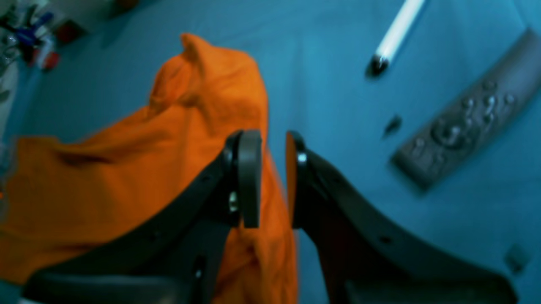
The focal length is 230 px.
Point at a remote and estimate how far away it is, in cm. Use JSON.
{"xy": [469, 126], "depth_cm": 17.3}
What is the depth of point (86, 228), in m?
0.30
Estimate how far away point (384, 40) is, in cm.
21.6
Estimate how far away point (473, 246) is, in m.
0.17
